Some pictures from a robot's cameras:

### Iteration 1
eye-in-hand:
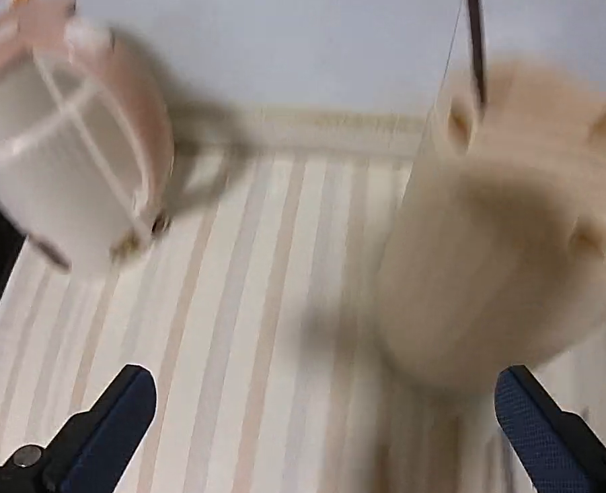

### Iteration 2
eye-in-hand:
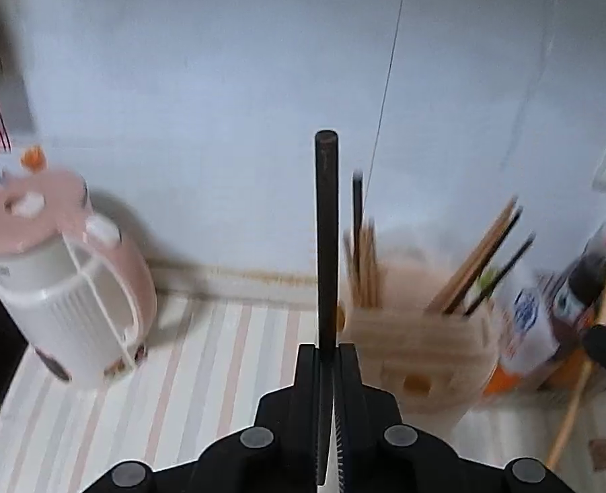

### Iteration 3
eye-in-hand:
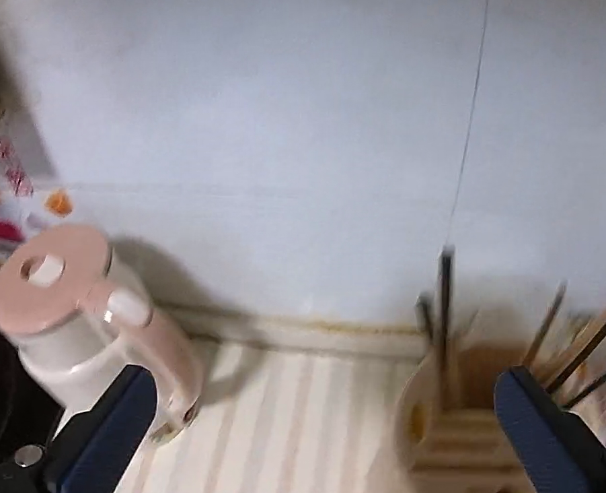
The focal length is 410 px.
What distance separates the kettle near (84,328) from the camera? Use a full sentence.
From where the picture was taken, the kettle near (84,328) is about 11.4 inches away.

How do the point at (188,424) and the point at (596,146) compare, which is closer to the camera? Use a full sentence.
Between the point at (188,424) and the point at (596,146), the one more in the foreground is the point at (596,146).

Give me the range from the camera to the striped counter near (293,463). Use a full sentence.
The distance between the lens and the striped counter near (293,463) is 16.2 inches.

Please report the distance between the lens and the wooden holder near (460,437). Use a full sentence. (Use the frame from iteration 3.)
Measured from the camera, the wooden holder near (460,437) is 8.6 inches away.

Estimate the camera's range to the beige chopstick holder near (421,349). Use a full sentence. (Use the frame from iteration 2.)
Along the camera's viewing axis, the beige chopstick holder near (421,349) is 11.7 inches out.

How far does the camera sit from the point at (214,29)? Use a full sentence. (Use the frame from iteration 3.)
Looking through the camera, the point at (214,29) is about 10.2 inches away.

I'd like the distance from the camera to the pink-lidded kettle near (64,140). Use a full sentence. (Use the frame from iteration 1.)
Relative to the camera, the pink-lidded kettle near (64,140) sits at a depth of 9.9 inches.

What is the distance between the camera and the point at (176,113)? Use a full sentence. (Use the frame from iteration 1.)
The point at (176,113) is at a depth of 16.4 inches.

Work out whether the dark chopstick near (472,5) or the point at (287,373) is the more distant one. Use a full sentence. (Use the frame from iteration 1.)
As for the dark chopstick near (472,5) and the point at (287,373), the farther away is the point at (287,373).

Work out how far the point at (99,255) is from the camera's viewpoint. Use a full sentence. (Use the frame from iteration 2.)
The image puts the point at (99,255) at a depth of 13.0 inches.

